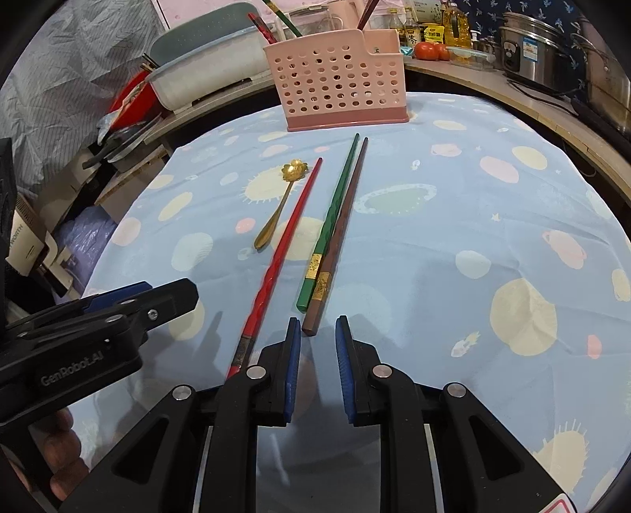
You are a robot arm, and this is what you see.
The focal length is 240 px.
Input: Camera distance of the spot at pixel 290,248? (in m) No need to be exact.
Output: 0.18 meters
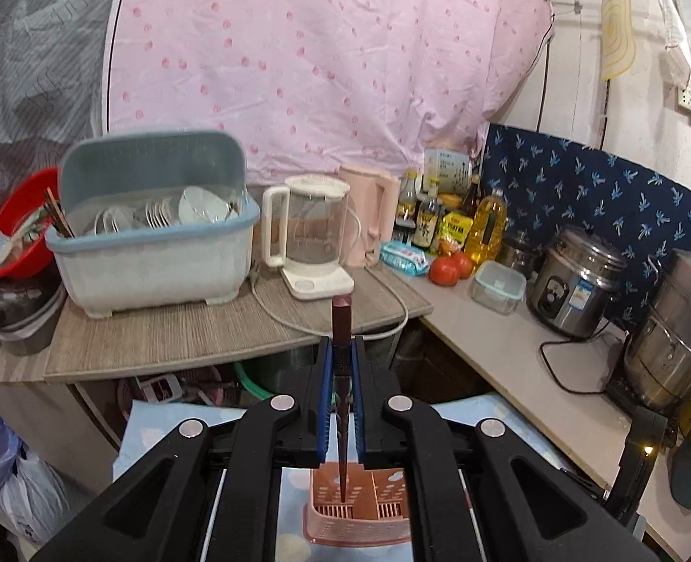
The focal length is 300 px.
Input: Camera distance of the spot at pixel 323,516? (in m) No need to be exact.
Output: 0.20 meters
